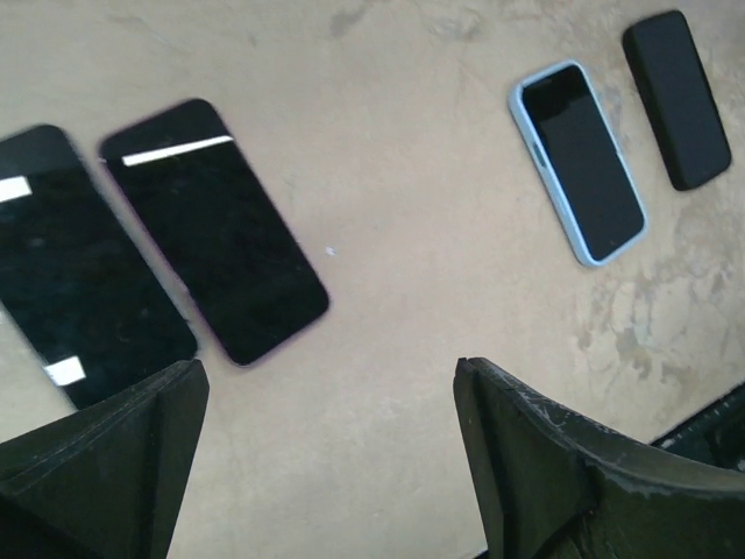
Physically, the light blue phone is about 15.1 cm in length.
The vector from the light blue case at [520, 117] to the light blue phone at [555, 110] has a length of 3.0 cm.
